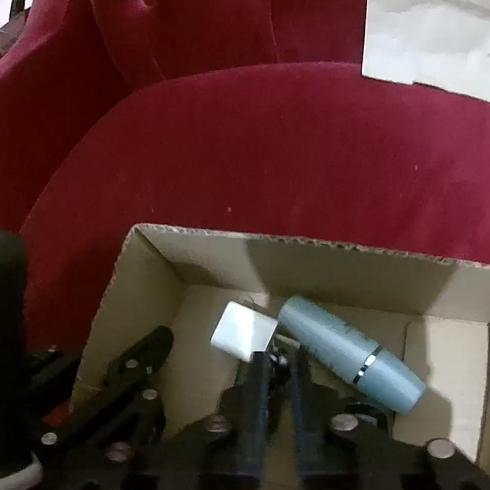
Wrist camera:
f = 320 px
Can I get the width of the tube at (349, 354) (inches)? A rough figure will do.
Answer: 1 in
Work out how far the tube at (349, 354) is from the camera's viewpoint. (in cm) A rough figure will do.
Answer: 15 cm
